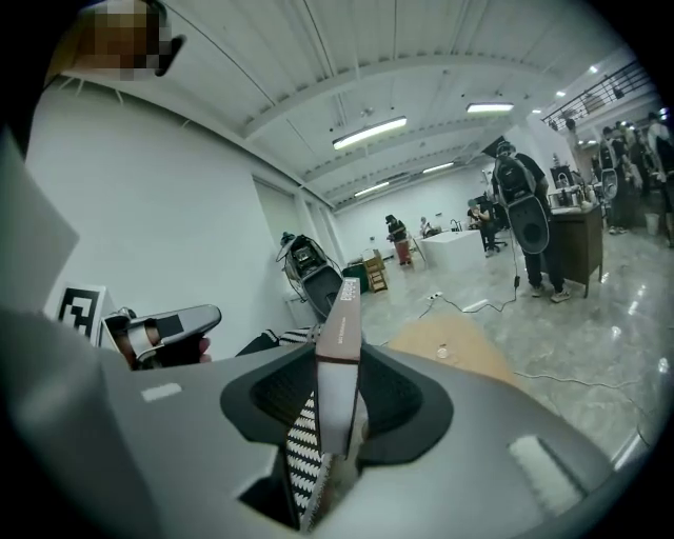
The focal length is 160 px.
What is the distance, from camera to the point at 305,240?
1.312m

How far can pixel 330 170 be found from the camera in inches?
114.58

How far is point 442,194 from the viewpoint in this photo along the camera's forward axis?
4.082 m

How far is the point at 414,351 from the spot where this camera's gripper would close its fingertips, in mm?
767

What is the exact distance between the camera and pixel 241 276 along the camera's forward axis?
1.168 metres

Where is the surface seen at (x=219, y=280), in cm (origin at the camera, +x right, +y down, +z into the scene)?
(-84.5, 9.9, 96.5)

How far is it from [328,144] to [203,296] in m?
2.746

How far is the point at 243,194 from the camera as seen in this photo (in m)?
1.449

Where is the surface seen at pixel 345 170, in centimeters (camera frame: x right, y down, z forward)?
(11.8, -225.3, 342.9)

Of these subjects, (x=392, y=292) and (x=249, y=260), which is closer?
(x=249, y=260)

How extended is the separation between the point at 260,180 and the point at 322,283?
196.0 centimetres

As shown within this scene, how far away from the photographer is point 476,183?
3.777m

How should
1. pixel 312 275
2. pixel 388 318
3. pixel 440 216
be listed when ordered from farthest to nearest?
pixel 440 216 > pixel 388 318 > pixel 312 275

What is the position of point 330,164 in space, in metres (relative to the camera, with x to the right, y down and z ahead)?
(-0.214, -2.023, 2.887)

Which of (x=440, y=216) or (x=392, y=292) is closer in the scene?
(x=392, y=292)

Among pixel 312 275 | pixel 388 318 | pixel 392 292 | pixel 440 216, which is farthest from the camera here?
pixel 440 216

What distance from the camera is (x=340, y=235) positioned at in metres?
4.956

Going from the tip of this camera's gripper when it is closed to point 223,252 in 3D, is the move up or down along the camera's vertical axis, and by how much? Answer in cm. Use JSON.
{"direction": "up", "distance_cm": 16.2}

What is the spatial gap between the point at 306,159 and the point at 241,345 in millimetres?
2919

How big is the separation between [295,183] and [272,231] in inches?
58.69

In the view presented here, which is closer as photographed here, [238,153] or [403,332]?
[403,332]

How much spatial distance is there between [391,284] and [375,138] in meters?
2.785

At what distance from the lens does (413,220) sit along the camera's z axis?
4407mm

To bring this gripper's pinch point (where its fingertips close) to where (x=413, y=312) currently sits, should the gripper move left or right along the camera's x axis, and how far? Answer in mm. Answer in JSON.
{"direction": "right", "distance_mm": 869}

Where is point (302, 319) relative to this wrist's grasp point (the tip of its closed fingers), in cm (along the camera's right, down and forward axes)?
(-38.2, 49.0, 146.7)

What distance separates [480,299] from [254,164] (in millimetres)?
3150

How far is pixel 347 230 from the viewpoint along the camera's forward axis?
4.891 metres
